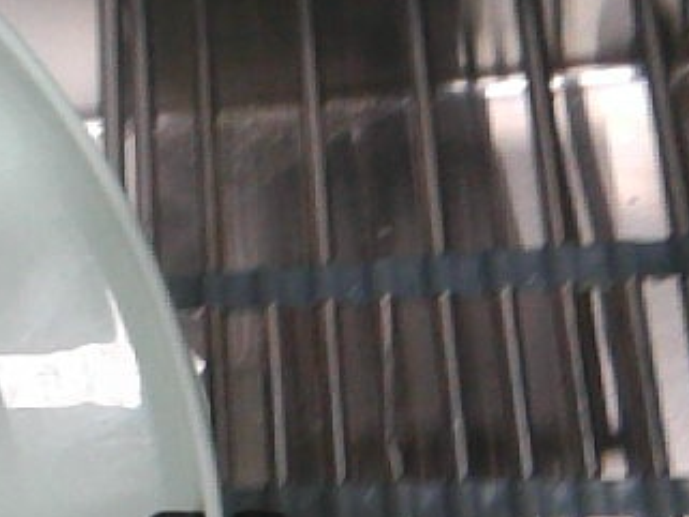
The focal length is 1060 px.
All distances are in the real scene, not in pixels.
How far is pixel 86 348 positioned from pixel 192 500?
26 millimetres

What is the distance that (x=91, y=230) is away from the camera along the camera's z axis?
5.69 inches

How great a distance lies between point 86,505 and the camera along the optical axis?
14.2 cm

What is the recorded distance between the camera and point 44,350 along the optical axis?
0.146 meters

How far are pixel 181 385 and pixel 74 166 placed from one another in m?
0.034

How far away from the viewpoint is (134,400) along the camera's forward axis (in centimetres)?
14.3

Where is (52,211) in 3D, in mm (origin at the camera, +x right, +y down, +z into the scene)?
(-41, -7, 146)

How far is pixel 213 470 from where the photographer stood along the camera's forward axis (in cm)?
12.8

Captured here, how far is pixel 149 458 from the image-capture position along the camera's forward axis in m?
0.141

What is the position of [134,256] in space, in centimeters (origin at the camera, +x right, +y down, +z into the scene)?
(-2.8, 0.0, 14.2)

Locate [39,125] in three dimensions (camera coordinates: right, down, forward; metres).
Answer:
(-0.042, -0.018, 0.143)

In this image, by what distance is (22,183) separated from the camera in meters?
0.146

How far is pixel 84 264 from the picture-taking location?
0.477ft

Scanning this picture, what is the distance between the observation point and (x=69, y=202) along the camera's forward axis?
14.5cm
